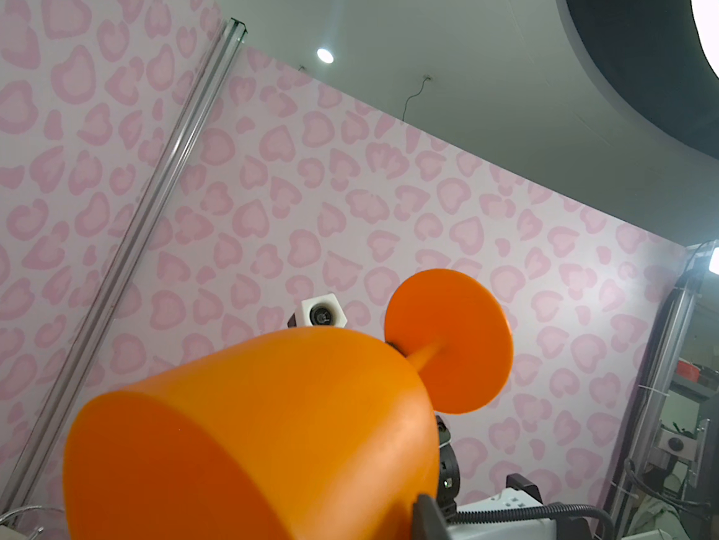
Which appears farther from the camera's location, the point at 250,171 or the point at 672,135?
the point at 672,135

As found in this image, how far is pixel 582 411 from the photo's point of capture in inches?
31.53

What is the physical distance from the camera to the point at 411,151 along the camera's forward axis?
0.87 meters

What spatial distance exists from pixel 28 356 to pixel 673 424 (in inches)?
45.32

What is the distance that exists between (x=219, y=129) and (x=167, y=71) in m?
0.13

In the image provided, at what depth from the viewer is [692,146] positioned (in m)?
2.19

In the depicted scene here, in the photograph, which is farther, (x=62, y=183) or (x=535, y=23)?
(x=535, y=23)

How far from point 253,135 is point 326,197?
7.40 inches

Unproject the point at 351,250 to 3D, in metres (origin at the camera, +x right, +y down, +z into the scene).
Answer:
(-0.015, -0.036, 0.838)

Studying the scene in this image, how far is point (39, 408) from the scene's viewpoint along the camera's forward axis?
74.5cm

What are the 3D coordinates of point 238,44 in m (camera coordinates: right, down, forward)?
(-0.242, -0.422, 0.852)

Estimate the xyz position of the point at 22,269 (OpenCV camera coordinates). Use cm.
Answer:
(-47.6, -0.1, 60.3)

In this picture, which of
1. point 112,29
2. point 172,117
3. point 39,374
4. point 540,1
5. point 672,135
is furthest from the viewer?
point 672,135

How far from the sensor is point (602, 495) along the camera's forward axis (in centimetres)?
77.9

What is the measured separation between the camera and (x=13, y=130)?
20.44 inches

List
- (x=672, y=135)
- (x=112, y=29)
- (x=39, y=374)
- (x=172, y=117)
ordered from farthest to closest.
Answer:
(x=672, y=135) > (x=172, y=117) > (x=39, y=374) > (x=112, y=29)

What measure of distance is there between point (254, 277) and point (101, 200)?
27.8cm

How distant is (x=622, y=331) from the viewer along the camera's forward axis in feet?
2.68

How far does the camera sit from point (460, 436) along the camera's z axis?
0.80 m

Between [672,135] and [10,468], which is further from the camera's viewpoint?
[672,135]

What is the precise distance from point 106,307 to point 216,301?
192 millimetres

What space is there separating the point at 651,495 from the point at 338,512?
851 millimetres

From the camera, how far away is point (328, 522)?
0.07m
